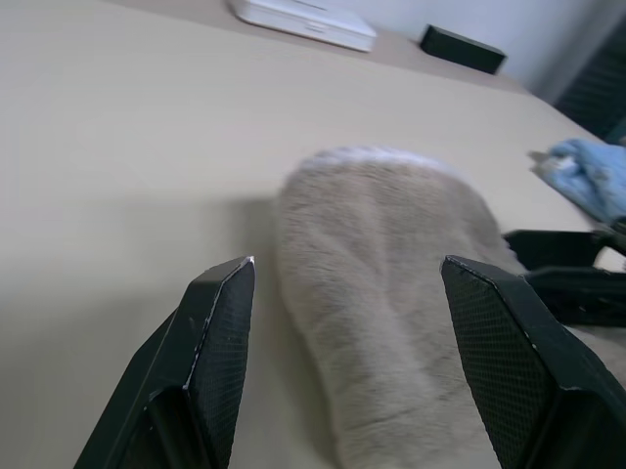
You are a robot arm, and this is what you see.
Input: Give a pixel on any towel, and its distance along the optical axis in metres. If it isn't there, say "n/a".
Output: (391, 294), 0.15 meters
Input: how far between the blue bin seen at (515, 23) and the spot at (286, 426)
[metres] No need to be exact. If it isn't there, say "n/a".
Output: n/a
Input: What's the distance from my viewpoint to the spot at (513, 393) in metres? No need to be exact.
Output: 0.07
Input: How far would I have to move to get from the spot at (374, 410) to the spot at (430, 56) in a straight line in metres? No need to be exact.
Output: 0.71
